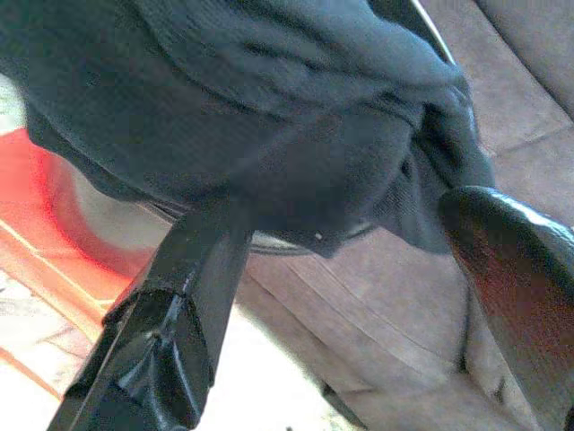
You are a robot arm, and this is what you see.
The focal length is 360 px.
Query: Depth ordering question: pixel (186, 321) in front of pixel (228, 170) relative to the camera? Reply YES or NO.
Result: YES
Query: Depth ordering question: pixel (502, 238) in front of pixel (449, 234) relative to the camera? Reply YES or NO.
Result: YES
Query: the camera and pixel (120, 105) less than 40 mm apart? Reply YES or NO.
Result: NO
